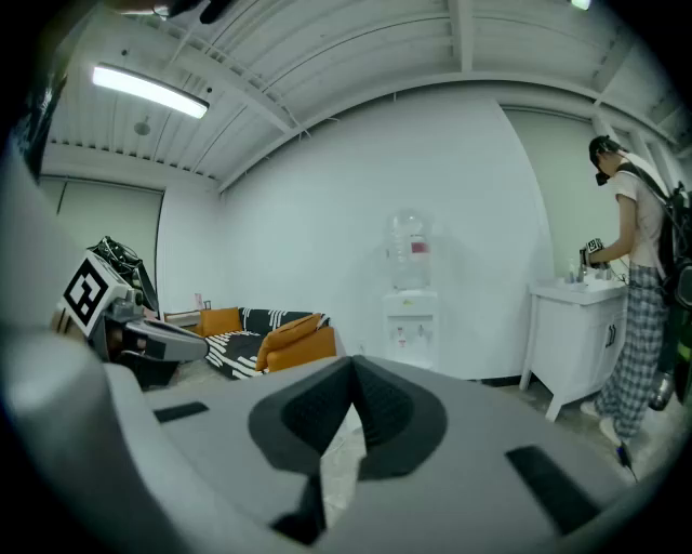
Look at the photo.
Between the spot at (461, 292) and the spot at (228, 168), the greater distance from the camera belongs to the spot at (228, 168).
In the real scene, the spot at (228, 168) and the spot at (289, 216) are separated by 200.2 cm, point to point.
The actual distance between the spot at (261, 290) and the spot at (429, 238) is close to 199.2 cm.
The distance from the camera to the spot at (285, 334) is 99.6 cm.
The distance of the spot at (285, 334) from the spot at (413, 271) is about 87.9 cm.
